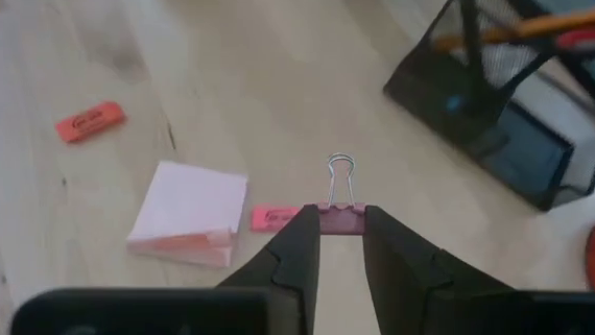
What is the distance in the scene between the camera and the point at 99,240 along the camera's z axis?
249 millimetres

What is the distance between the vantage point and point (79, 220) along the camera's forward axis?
25.2cm

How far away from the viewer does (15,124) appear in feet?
0.889

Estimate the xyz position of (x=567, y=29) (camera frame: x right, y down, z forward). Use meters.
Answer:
(0.224, -0.114, 0.275)

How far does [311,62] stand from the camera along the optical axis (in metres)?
0.354

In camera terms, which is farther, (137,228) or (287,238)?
(137,228)

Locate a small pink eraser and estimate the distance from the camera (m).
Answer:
(274, 215), 0.276 m

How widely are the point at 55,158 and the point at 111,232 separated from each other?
7.7 cm

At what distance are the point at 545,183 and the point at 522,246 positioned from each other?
79 mm

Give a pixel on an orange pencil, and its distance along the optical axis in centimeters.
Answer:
[533,26], 29.0 centimeters

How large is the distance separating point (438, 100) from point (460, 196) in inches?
3.77

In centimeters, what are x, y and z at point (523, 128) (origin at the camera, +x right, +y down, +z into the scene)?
(25.3, -4.3, 37.1)

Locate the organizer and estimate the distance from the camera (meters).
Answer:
(513, 122), 0.372 meters

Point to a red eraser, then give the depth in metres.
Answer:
(90, 122), 0.278 metres

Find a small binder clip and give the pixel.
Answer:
(337, 198)

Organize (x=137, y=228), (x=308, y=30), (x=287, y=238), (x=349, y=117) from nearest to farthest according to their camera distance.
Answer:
(x=287, y=238) < (x=137, y=228) < (x=349, y=117) < (x=308, y=30)

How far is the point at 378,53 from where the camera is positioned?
0.377 m

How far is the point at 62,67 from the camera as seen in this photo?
29.8cm

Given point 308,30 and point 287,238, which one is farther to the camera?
point 308,30

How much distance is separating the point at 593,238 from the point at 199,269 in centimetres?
37.5

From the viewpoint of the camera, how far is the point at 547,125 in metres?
0.379

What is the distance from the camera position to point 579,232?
0.333 metres
